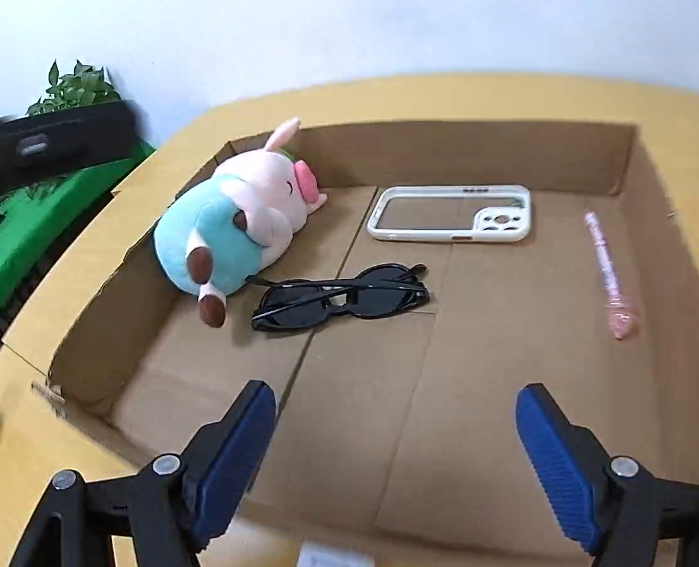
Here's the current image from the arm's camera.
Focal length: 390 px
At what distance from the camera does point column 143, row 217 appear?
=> 21.9 inches, roughly.
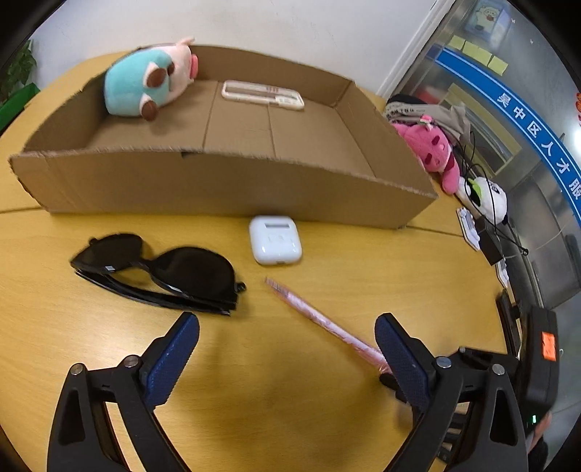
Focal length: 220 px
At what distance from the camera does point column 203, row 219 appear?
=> 7.4 inches, roughly.
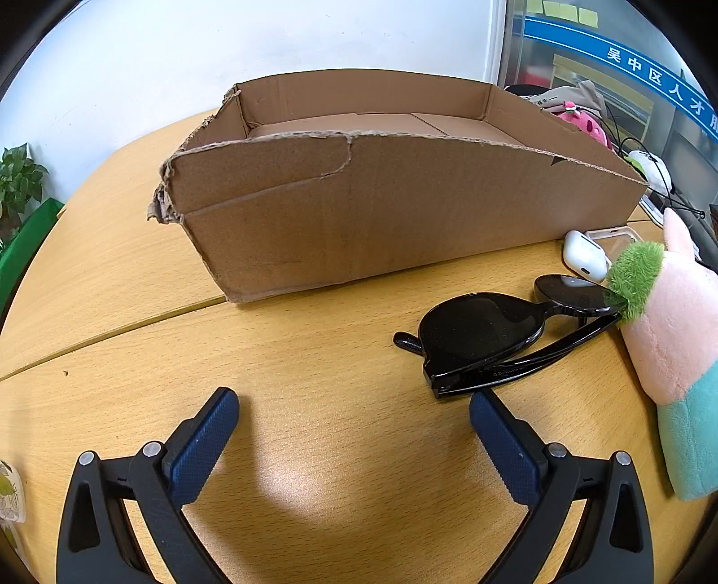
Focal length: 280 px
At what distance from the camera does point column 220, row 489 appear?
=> 3.5 inches, roughly.
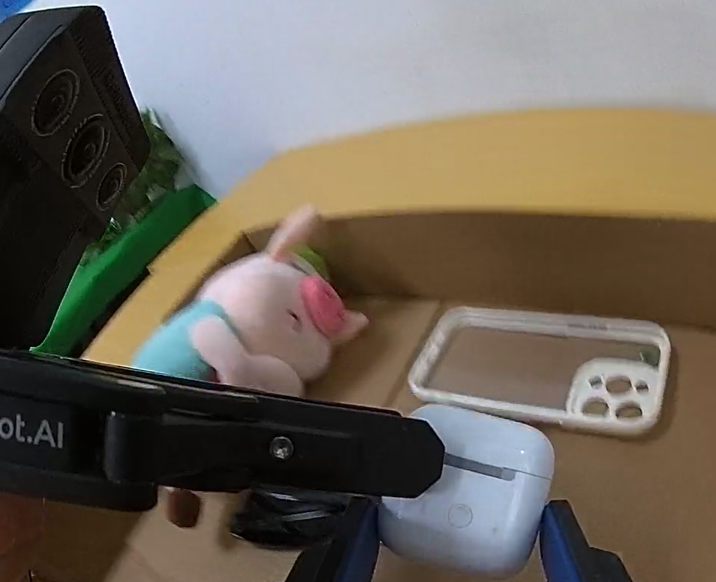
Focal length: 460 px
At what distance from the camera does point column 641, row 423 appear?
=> 7.4 inches, roughly.
